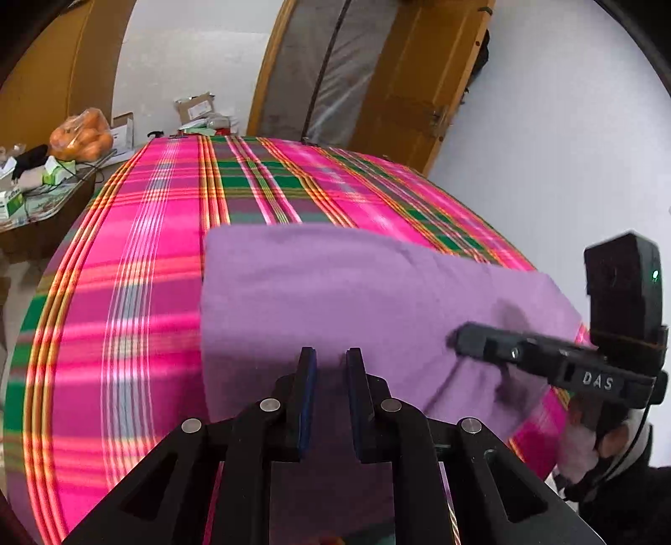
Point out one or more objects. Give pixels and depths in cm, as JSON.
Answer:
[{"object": "bed", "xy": [126, 272], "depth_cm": 14.8}]

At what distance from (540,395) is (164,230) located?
37.2 cm

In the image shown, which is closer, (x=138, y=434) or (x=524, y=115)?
(x=138, y=434)

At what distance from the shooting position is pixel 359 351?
11.6cm

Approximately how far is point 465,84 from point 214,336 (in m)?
1.304

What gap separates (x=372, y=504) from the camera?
0.273ft

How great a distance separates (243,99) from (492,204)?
1.479m

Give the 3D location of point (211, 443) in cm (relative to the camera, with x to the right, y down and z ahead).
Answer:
(-3.6, 4.7, 6.1)

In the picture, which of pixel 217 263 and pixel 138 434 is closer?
pixel 138 434

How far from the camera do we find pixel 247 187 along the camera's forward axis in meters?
0.299

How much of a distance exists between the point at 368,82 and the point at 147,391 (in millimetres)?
2183

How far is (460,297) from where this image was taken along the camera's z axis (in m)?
0.217

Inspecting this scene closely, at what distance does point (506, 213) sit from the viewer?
3.072 feet

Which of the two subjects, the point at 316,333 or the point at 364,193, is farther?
the point at 364,193

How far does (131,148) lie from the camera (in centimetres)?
100.3

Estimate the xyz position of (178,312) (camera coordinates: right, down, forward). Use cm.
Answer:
(-9.8, 1.6, 14.3)

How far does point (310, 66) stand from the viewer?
4.293ft

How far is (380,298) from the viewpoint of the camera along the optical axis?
0.173m
